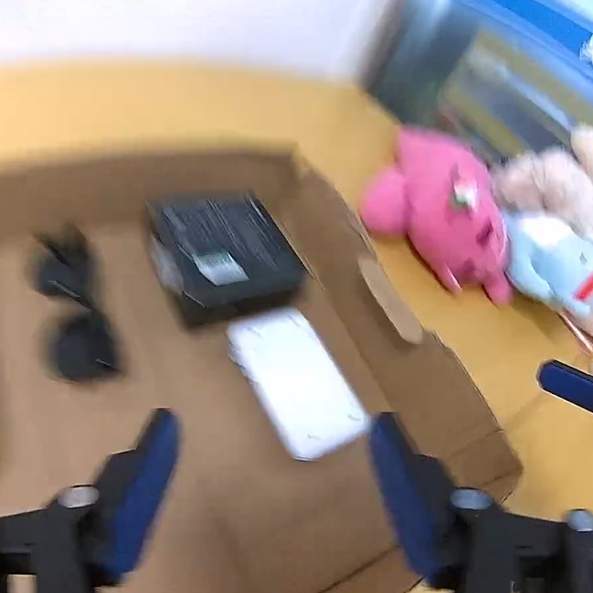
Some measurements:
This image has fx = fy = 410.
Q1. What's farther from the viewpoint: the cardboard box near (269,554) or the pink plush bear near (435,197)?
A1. The pink plush bear

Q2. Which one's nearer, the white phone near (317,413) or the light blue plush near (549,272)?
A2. The white phone

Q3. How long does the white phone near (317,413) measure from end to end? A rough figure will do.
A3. About 0.11 metres

